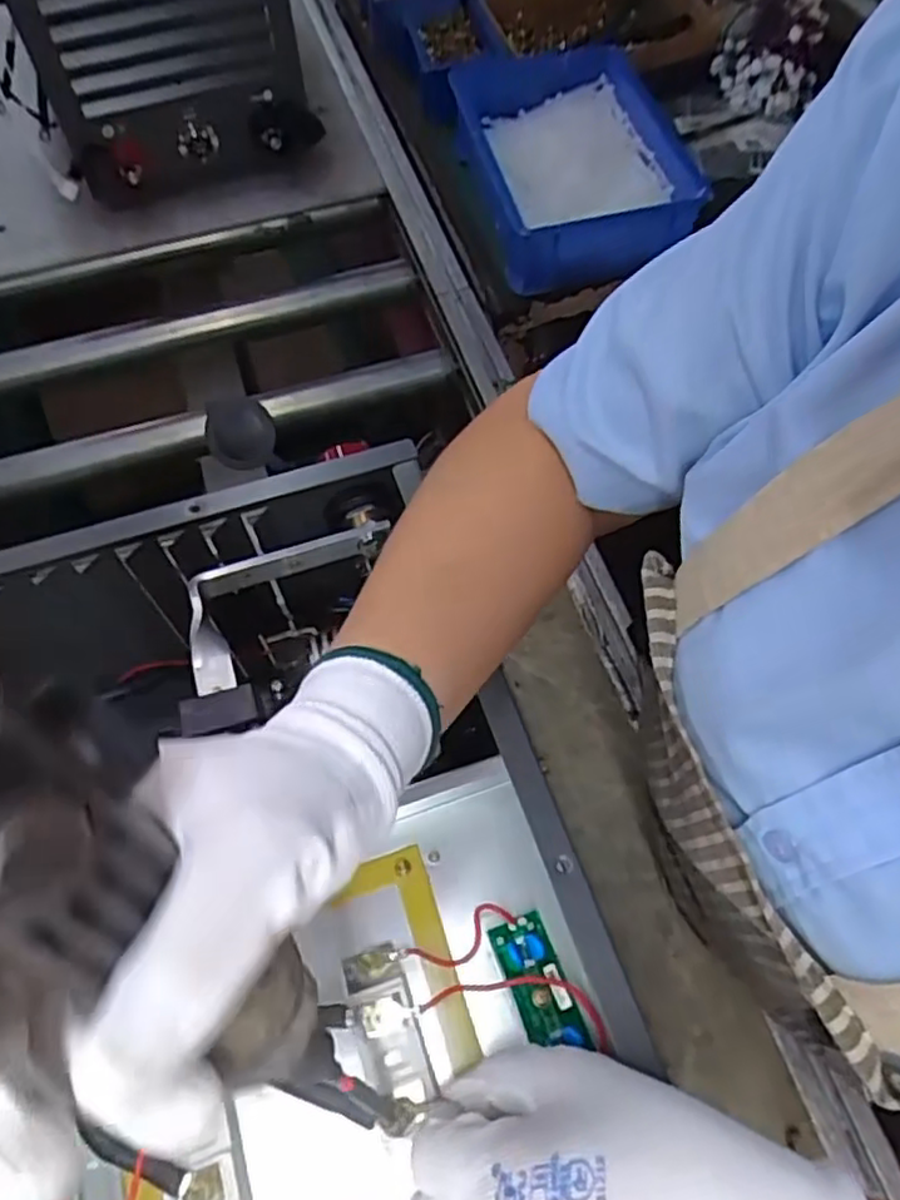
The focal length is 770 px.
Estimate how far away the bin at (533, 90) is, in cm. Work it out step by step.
Edges: (543, 55), (619, 279)
Real size ~ 26.7 cm
Size in the image = sqrt((619 - 543)**2 + (279 - 55)**2) = 237 px
Distance from the camera = focal length * real size / size in the image = 770 * 26.7 / 237 = 86.7 cm
